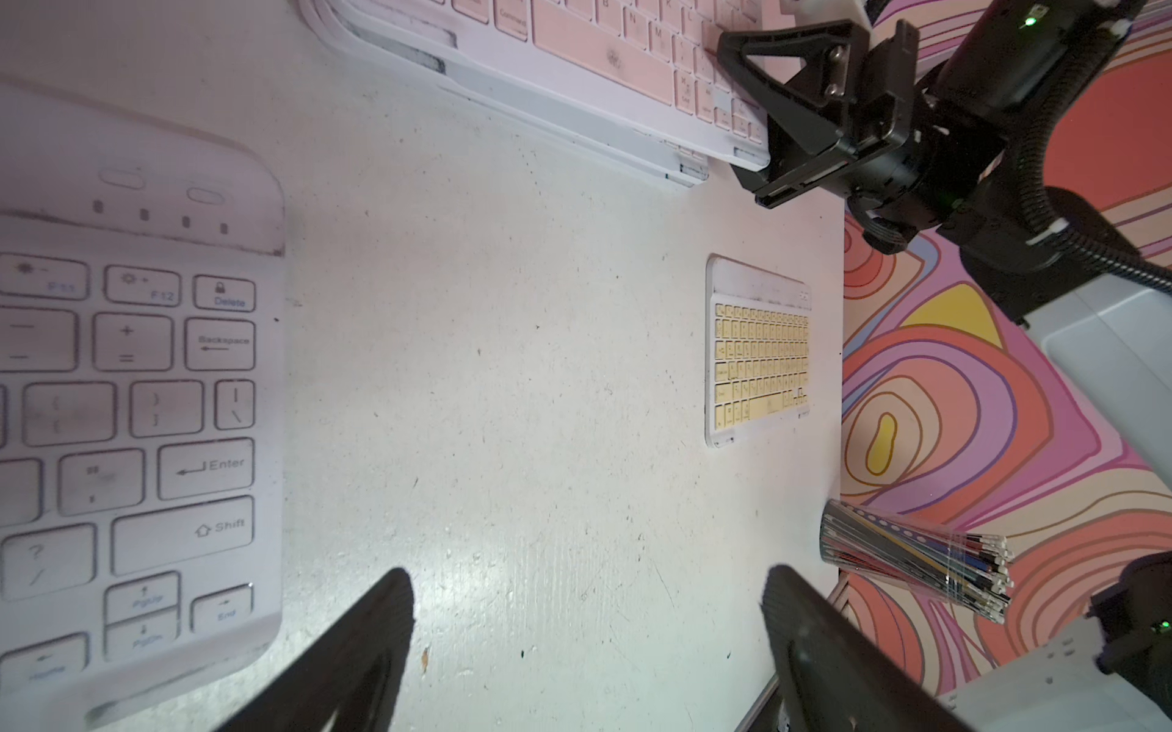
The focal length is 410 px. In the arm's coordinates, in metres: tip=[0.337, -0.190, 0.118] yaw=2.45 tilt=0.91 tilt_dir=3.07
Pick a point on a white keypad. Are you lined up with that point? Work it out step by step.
White keypad: pixel (132, 339)
Going straight down, the gripper lands at: (404, 495)
Offset right in the image ≈ -0.074 m
Offset up in the image ≈ 0.056 m
Image right, in the arm's axes = (cos(yaw), sin(yaw)) = (cos(2.45), sin(2.45)) = (-0.770, 0.638)
Image up, in the arm's axes = (-sin(yaw), cos(yaw)) = (-0.638, -0.770)
Move = offset right · image right + offset up · image up = -0.074 · (-0.770, 0.638) + 0.056 · (-0.638, -0.770) = (0.021, -0.090) m
New position = tip + move = (0.337, -0.190) + (0.021, -0.090) = (0.358, -0.280) m
Distance to move = √(0.021² + (-0.090)²) = 0.092 m
Lined up (within 0.02 m)? 0.092 ≥ 0.02, so no
